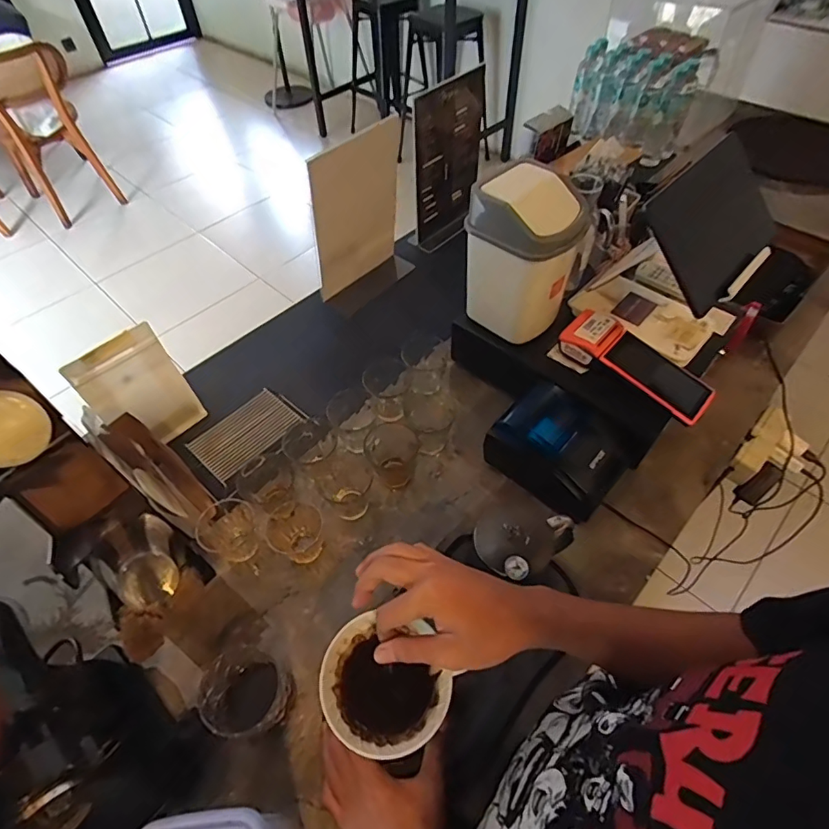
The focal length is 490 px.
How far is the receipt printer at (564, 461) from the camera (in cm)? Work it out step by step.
Edges: (506, 409), (614, 485)
Physical size ≈ 19.1 cm
Size in the image = √((614 - 506)² + (485 - 409)²) = 132 px
Depth = focal length · physical size / size in the image = 490 · 19.1 / 132 = 70.9 cm
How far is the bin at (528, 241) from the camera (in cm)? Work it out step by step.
Edges: (522, 159), (522, 345)
Physical size ≈ 27.5 cm
Size in the image = 345 - 159 = 186 px
Depth = focal length · physical size / size in the image = 490 · 27.5 / 186 = 72.4 cm
